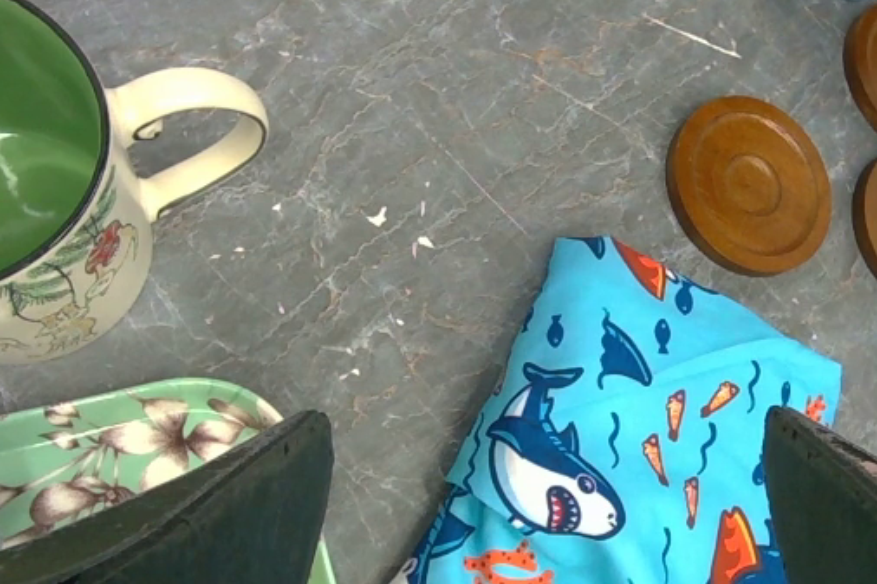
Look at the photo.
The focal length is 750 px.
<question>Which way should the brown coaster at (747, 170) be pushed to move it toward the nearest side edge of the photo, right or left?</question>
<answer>right</answer>
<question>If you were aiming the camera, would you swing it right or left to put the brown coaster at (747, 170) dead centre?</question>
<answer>right</answer>
